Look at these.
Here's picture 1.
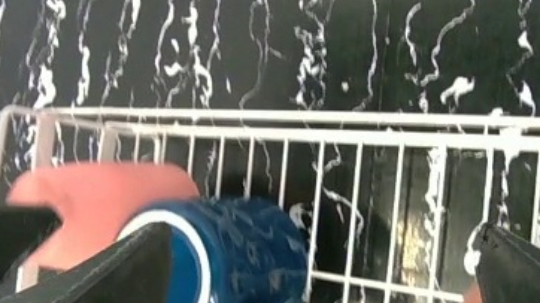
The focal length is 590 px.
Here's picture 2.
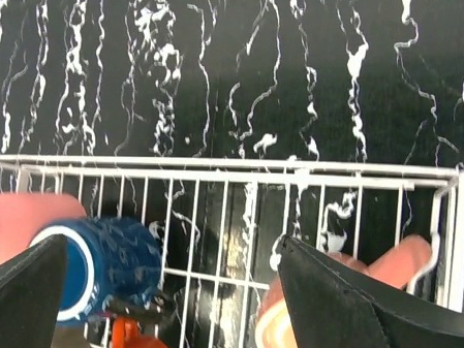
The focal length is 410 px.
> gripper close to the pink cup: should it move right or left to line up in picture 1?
left
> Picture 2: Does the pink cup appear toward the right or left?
left
